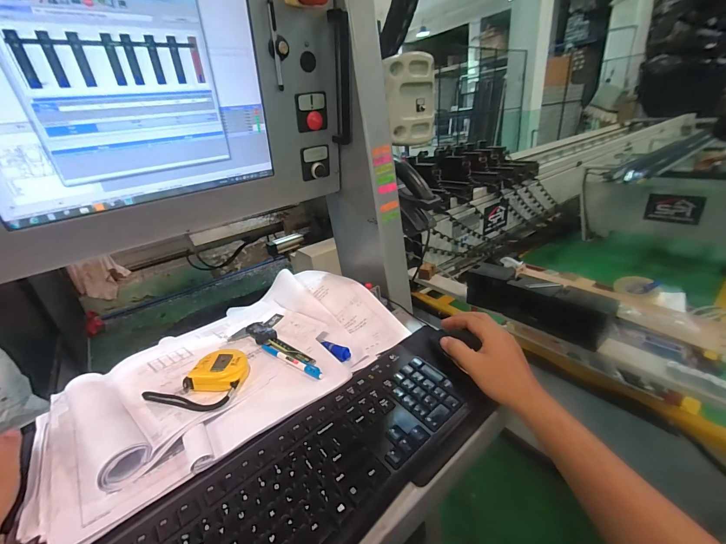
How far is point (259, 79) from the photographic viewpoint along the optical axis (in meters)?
0.48

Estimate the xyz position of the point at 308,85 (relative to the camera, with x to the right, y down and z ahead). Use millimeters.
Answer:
(-90, -310, 529)

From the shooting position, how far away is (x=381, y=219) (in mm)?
617

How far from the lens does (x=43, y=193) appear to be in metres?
0.38

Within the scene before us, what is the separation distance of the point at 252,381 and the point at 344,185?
1.344ft

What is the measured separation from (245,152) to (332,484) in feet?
1.57

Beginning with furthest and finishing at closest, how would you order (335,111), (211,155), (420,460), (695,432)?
(695,432) → (335,111) → (211,155) → (420,460)

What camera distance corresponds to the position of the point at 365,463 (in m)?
0.35

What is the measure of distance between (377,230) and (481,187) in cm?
231.8

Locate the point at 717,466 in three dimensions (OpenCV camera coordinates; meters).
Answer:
(0.865, 0.475, 0.779)

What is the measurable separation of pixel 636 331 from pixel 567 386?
0.31m

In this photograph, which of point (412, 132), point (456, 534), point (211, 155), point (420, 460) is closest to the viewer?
point (420, 460)

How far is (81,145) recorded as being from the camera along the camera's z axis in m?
0.39

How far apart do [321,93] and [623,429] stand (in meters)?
1.30

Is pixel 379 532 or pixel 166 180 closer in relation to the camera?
pixel 379 532

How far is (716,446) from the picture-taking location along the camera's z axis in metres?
0.78

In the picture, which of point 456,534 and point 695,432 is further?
point 456,534

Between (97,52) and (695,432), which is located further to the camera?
(695,432)

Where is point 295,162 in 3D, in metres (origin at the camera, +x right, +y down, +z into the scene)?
(-0.122, -0.197, 0.572)

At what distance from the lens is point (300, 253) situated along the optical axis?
1765 millimetres

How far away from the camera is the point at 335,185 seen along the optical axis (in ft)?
2.16

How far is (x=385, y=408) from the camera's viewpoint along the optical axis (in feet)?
1.32

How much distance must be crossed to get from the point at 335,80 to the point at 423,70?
1354 millimetres
